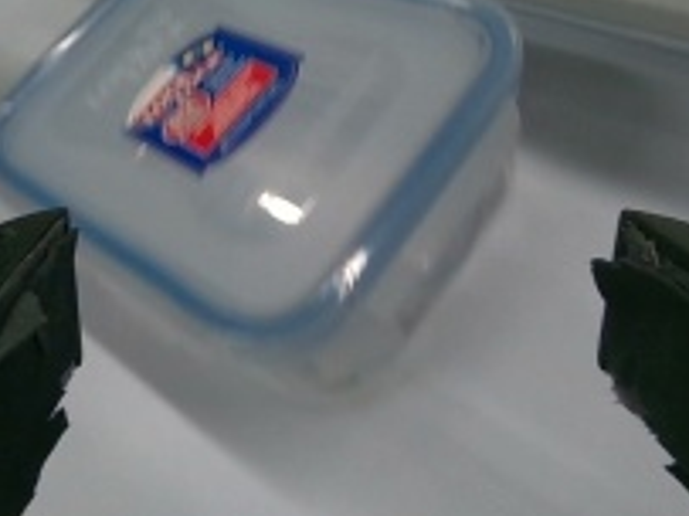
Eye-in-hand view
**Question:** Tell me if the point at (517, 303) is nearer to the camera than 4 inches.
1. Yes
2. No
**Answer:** 2

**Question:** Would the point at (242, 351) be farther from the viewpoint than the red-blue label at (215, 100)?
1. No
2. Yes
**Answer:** 1

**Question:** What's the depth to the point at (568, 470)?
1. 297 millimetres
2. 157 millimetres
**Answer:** 2

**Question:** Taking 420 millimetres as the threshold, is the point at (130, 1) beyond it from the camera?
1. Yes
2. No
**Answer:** 2

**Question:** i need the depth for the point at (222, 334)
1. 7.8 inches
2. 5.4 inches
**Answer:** 2

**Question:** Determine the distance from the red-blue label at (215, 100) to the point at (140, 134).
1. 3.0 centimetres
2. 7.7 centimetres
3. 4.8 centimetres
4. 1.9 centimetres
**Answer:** 4

